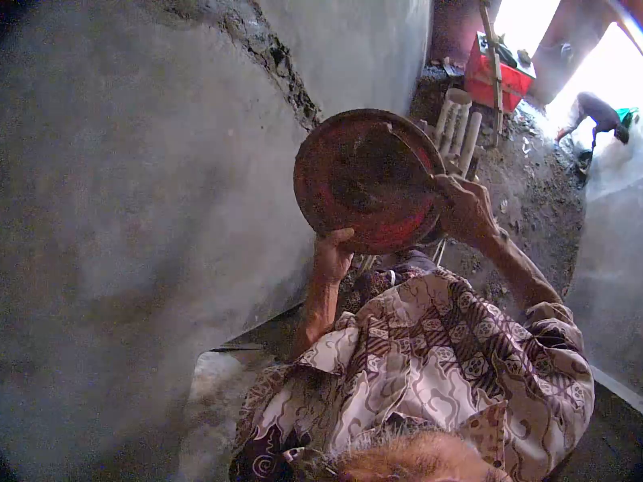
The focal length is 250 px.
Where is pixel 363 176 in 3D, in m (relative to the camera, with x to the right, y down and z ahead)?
(0.081, -0.123, 0.459)

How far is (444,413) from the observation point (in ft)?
0.498

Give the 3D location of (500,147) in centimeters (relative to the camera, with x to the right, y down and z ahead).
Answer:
(222.3, -118.3, 232.4)

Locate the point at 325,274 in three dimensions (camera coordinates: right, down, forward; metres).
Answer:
(0.008, 0.063, 0.462)

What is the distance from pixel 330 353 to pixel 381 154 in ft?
1.213

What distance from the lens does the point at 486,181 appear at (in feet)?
7.760

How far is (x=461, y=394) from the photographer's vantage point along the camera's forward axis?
6.57 inches

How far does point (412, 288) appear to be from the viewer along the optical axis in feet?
1.350

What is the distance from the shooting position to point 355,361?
0.266 metres

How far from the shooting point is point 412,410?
167 mm

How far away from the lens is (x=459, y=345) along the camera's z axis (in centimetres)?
23.6

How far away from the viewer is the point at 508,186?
2.272 metres

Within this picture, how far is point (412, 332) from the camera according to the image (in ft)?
0.956
